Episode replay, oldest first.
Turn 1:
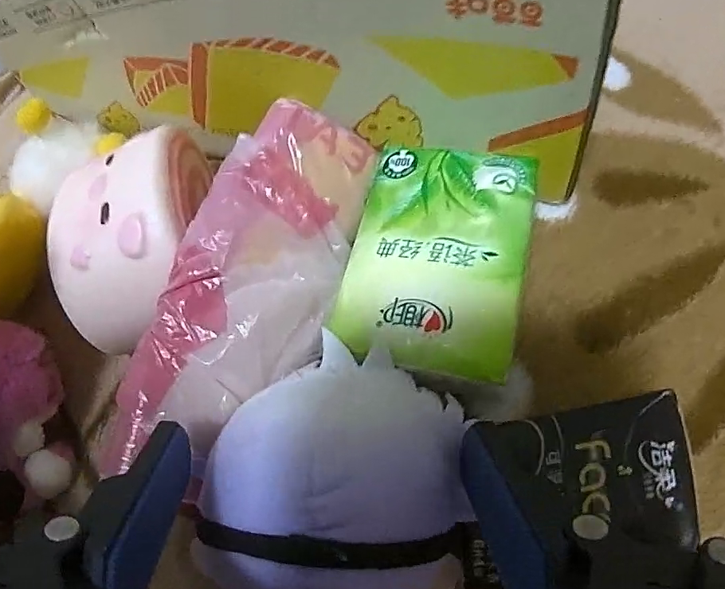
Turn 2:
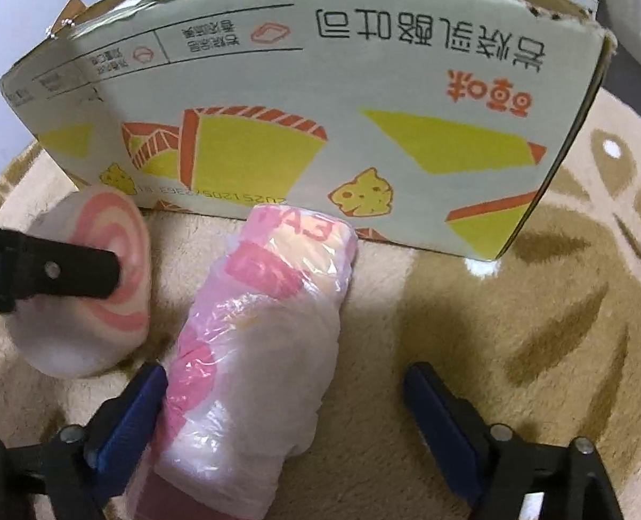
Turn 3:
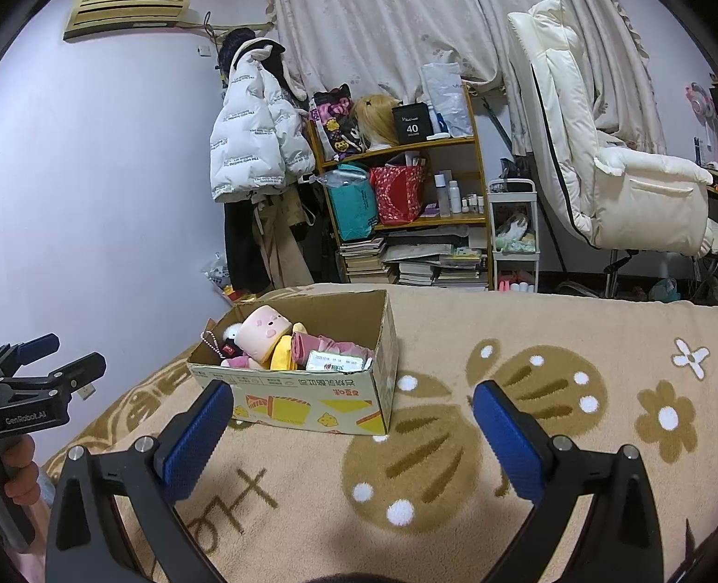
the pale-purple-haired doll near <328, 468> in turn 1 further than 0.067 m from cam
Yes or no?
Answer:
yes
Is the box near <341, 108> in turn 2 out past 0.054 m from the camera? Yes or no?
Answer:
yes
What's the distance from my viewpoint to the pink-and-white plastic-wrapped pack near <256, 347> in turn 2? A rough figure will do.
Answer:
0.09 m
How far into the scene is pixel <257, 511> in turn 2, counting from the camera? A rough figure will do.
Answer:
0.08 m
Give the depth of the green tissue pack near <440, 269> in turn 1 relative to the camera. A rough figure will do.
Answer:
0.13 m
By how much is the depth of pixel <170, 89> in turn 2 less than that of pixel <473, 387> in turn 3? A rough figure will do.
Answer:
0.24 m
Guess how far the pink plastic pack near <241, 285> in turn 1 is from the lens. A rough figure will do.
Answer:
0.14 m
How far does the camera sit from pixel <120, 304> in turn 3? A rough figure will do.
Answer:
0.94 m
